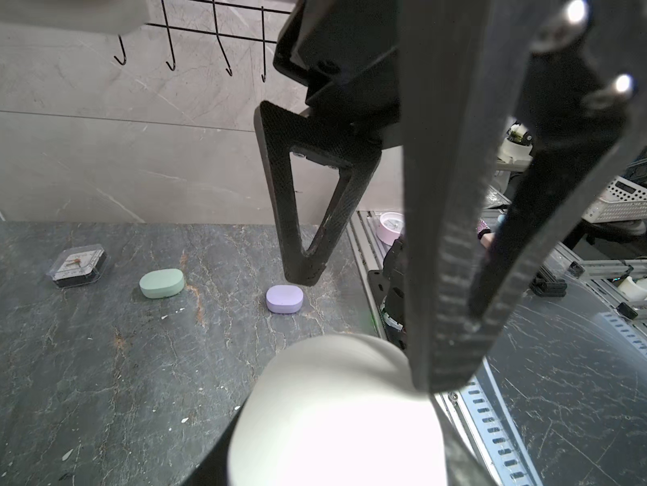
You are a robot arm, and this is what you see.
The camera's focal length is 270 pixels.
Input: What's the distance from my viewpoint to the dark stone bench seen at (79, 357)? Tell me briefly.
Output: 37.8 cm or so.
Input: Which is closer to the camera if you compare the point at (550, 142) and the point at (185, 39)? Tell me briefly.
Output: The point at (550, 142), by the look of it.
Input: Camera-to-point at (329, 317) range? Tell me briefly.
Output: Depth: 45.7 cm.
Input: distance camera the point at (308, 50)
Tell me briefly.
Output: About 8.2 cm.
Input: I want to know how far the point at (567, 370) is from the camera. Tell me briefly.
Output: The point at (567, 370) sits about 41.4 cm away.
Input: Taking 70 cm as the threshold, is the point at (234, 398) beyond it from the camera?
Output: Nope
